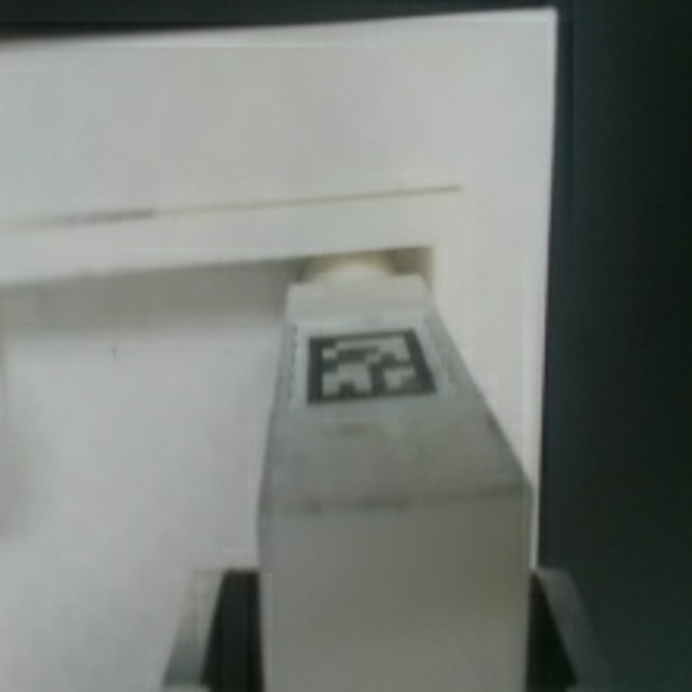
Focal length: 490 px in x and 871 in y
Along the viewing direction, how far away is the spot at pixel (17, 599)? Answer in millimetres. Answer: Around 156 mm.
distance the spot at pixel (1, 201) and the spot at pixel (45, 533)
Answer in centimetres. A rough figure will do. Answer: Around 7 cm.
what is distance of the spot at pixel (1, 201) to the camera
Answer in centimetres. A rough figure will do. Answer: Around 11 cm.
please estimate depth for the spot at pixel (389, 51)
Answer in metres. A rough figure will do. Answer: Around 0.11 m.
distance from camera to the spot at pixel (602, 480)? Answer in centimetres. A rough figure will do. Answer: Around 16 cm.
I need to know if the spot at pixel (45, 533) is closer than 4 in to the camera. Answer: No.
